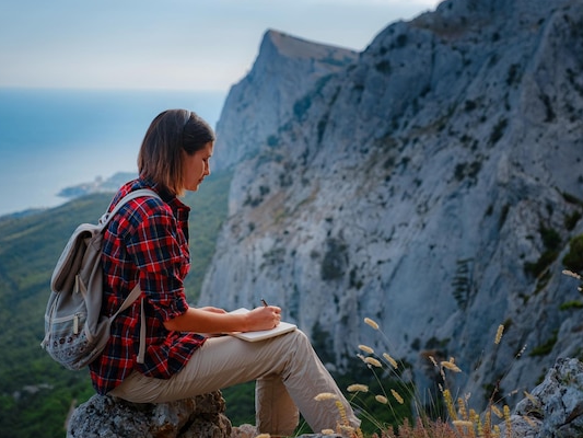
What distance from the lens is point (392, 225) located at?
3899cm

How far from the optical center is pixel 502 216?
28.7 m

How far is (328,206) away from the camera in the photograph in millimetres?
45214

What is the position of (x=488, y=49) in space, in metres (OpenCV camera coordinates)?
(15.14, -13.00, 41.44)

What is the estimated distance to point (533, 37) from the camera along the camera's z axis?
118 feet

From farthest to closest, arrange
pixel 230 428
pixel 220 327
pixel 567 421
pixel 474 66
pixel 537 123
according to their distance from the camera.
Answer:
pixel 474 66
pixel 537 123
pixel 230 428
pixel 220 327
pixel 567 421

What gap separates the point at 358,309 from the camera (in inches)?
1523

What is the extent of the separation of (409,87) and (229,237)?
2231 cm

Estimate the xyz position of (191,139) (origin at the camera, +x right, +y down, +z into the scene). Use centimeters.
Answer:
(-82, -65, 446)

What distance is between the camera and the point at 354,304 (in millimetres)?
39091

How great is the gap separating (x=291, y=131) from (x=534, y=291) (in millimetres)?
45189

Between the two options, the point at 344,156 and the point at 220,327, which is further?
the point at 344,156

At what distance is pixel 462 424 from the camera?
3.30 m

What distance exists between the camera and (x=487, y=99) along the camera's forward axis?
36532mm

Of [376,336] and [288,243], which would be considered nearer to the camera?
[376,336]

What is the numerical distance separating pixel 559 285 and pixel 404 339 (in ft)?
58.3

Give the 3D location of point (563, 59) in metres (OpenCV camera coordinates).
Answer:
(16.75, -9.79, 33.05)

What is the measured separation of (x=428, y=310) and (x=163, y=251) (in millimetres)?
30802

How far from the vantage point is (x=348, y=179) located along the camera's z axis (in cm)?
4614

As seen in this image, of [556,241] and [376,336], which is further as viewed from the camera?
[376,336]

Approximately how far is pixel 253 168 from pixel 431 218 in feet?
125

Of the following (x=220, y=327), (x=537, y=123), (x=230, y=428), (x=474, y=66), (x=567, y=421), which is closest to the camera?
(x=567, y=421)

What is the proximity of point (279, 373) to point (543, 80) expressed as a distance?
110 feet
